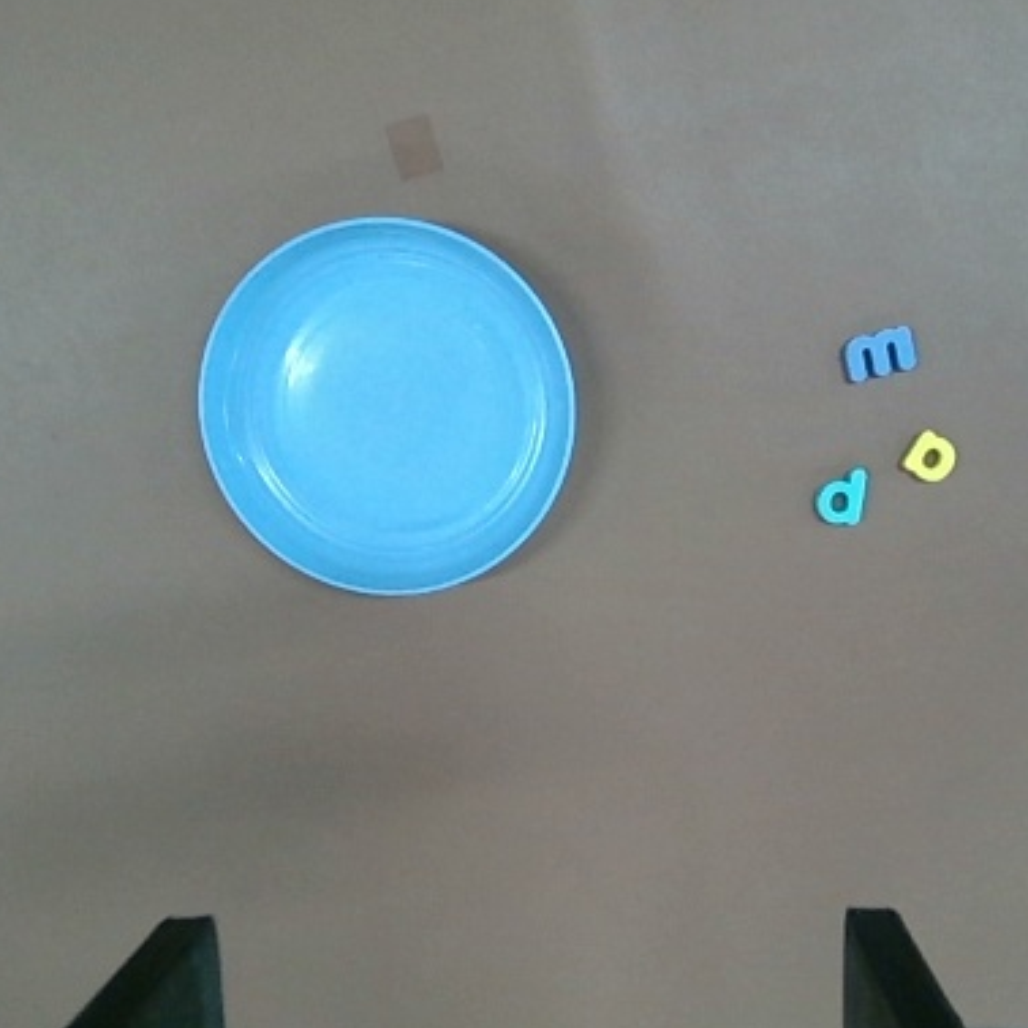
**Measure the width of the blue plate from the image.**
0.198 metres

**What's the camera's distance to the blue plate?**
0.568 metres

